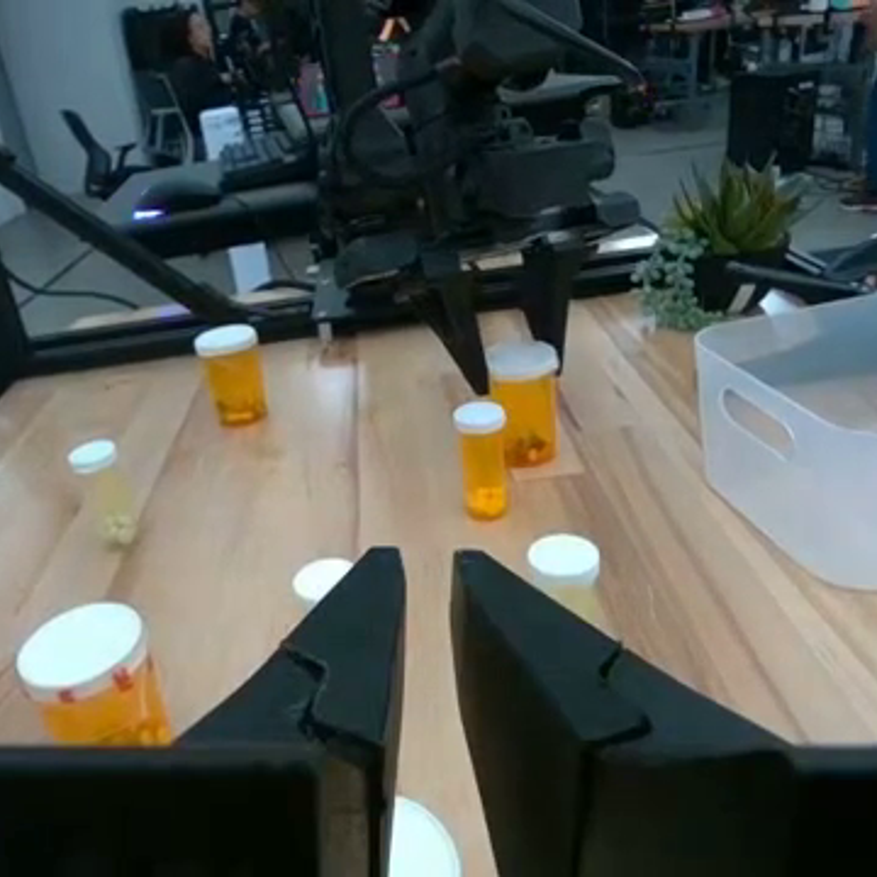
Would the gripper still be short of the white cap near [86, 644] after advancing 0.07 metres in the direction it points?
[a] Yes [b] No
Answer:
a
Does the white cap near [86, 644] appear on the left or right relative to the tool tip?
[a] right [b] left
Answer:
b
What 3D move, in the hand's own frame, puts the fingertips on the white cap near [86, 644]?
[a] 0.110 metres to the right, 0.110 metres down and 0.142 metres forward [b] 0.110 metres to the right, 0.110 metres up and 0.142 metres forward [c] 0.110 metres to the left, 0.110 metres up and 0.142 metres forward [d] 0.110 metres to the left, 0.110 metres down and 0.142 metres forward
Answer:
d
